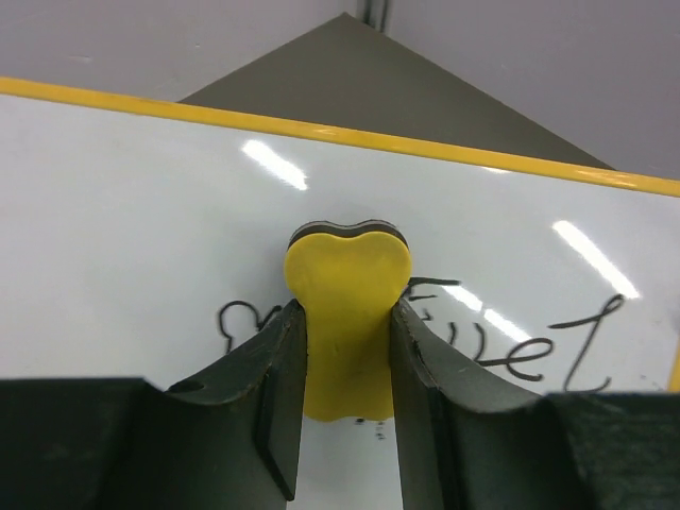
**Question:** The spot at pixel [244, 304] or the yellow eraser seen at [345, 266]: which one is nearer the camera?
**Answer:** yellow eraser seen at [345, 266]

**Question:** The spot at pixel [496, 304] or the spot at pixel [116, 51]: which one is nearer the camera?
**Answer:** spot at pixel [496, 304]

**Question:** The spot at pixel [490, 114] or the spot at pixel [175, 490]: which one is nearer the camera?
**Answer:** spot at pixel [175, 490]

**Question:** The spot at pixel [156, 278] or the spot at pixel [340, 258]: which one is nearer the camera?
**Answer:** spot at pixel [340, 258]

**Question:** Please determine how far apart the spot at pixel [156, 278] and the yellow eraser seen at [345, 266] are. Answer in millimeters. Just the number.
**Answer:** 76

